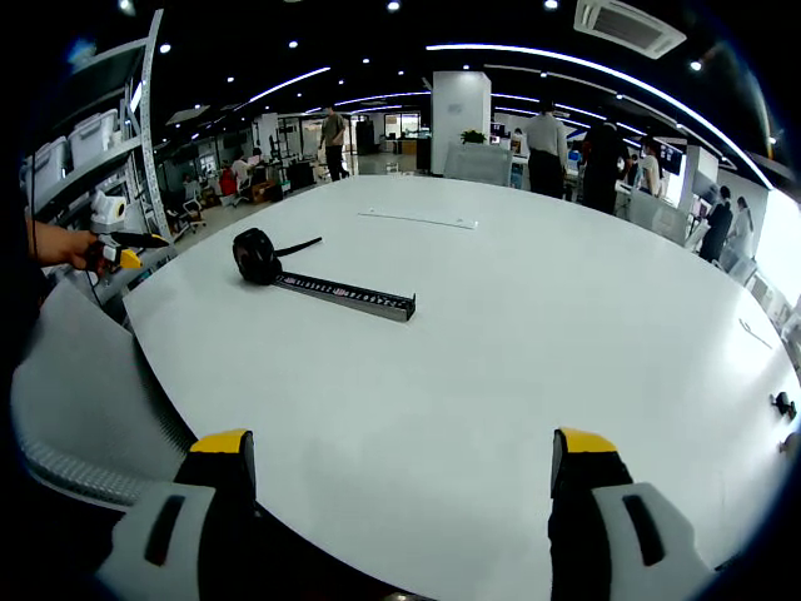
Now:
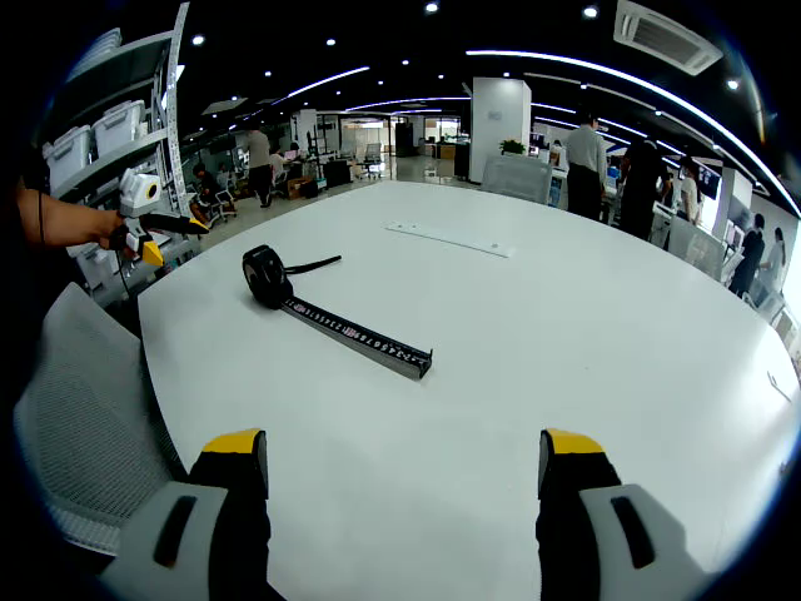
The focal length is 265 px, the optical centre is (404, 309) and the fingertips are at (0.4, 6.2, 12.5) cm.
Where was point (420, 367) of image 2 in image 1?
[406, 310]
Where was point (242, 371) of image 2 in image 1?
[242, 337]
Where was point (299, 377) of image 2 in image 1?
[297, 333]
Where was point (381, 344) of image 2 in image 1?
[369, 297]
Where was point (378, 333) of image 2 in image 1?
[365, 289]
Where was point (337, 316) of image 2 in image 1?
[326, 280]
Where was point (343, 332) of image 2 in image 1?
[334, 293]
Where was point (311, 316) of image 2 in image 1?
[301, 285]
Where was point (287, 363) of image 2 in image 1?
[284, 325]
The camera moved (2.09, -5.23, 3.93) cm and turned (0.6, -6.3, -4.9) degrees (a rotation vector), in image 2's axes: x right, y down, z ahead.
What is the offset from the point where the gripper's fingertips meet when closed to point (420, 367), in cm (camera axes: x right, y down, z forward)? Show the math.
Match in image 1: (406, 310)
Lens distortion: small
Corrected for the turn = (406, 310) rotated by (-0.6, 6.3, 4.9) degrees = (435, 314)
Shift in y = 314 - 367 = -53 px
Pixels from centre = 314 - 309 = 5 px
Depth = (focal length * move down - pixels from centre * move ahead) / shift = (265 * (-5.23) - 5 * 3.93) / (-53) = (-1385.95 - 19.65) / (-53) = -1405.6 / (-53) = 26.5 cm
Right of the camera = (x - centre x) * depth / focal length = (420 - 404) * 26.5 / 265 = 1.6 cm
Down from the camera = (y - centre y) * depth / focal length = (367 - 309) * 26.5 / 265 = 5.8 cm
Offset = (right, down, depth) - fingertips = (1.6, 5.8, 26.5) - (0.4, 6.2, 12.5) = (1.2, -0.4, 14.0) cm
Would closing now pinch that exact spot? no
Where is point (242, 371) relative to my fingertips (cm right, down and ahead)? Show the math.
Match in image 1: (242, 337)
Lens distortion: too large to triangulate
Depth ~ 27.2 cm
Right of the camera ~ -19.8 cm
Down from the camera ~ 7.5 cm
Offset = (right, down, depth) - fingertips = (-19.8, 7.5, 27.2) - (0.4, 6.2, 12.5) = (-20.2, 1.3, 14.7) cm
Would closing now pinch that exact spot? no
